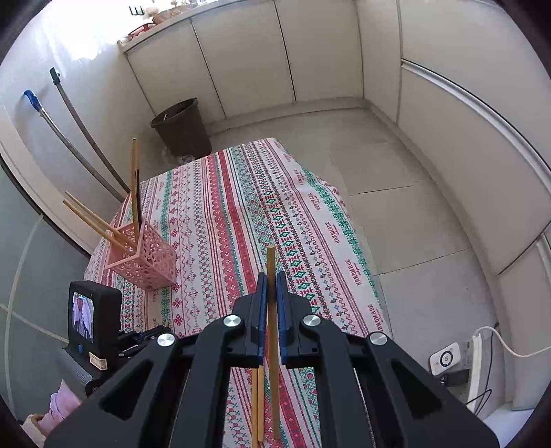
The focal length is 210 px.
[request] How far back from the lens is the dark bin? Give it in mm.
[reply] 814 mm
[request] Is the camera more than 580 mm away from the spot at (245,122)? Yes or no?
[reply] yes
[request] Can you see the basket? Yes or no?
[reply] yes
